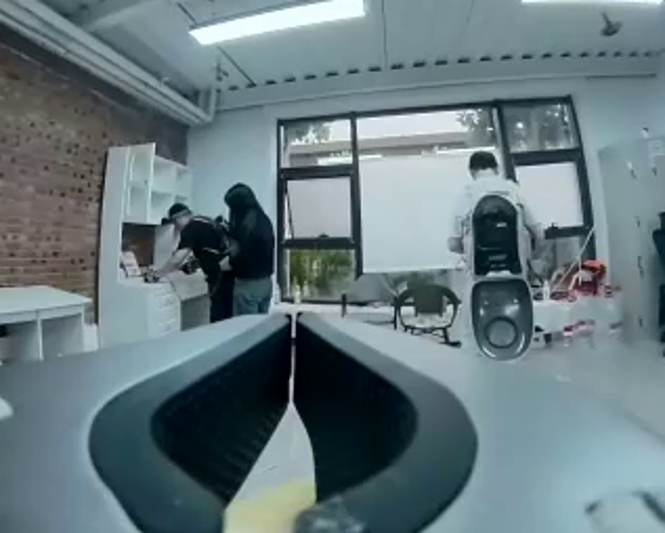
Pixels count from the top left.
Tell me how far into the scene point (61, 223) sits, measured from the camera. (in cm) Tell me briefly.
It's roughly 198 cm from the lens.
Is it point (70, 30) or point (66, 126) that's farther from the camera? Tell me briefly.
Looks like point (66, 126).
Checking: how far is point (422, 242) from my camera right now, in cm? Tell me briefly.
About 348 cm from the camera.
How far back from the lens is point (580, 133), in cm? Tell me briefly.
Point (580, 133) sits about 285 cm away.
Checking: how far is point (462, 59) from my camera right now, in cm? Tell me briefly.
It's roughly 269 cm from the lens.
